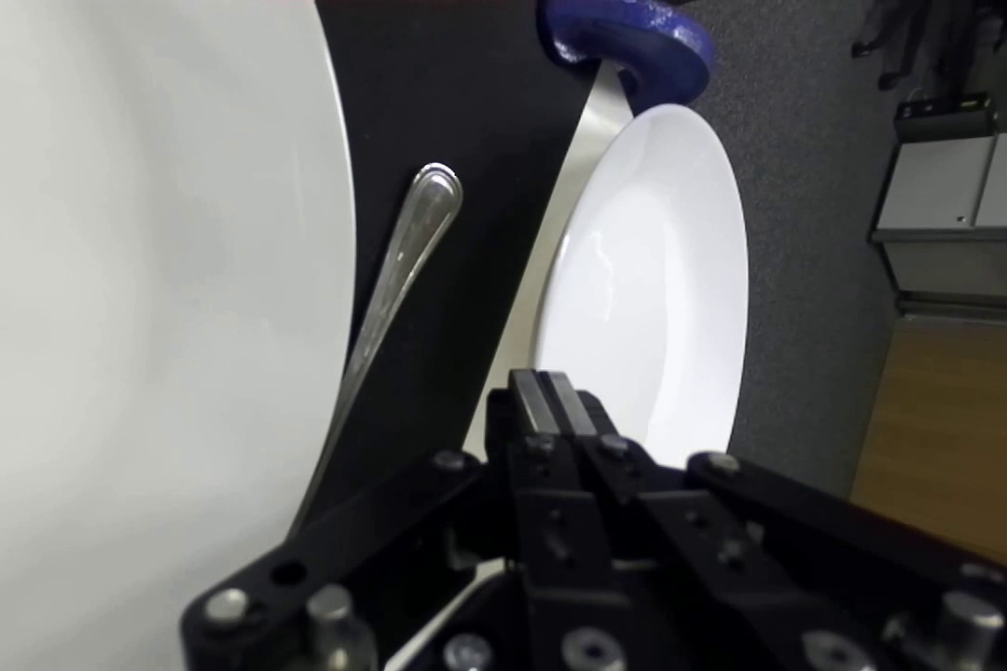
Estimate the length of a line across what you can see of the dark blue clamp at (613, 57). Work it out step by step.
Real size ≈ 6.0 cm
Edges: (547, 57), (714, 57)
Size in pixels = 714 − 547 = 167 px
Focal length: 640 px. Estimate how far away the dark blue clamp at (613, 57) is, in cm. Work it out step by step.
Depth = focal length × real size / size in pixels = 640 × 6.0 / 167 = 23.0 cm
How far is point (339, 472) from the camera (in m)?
0.179
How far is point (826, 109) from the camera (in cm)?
228.3
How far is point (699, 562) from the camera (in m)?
0.087
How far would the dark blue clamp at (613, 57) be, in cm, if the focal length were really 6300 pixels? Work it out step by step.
Depth = focal length × real size / size in pixels = 6300 × 6.0 / 167 = 226.3 cm
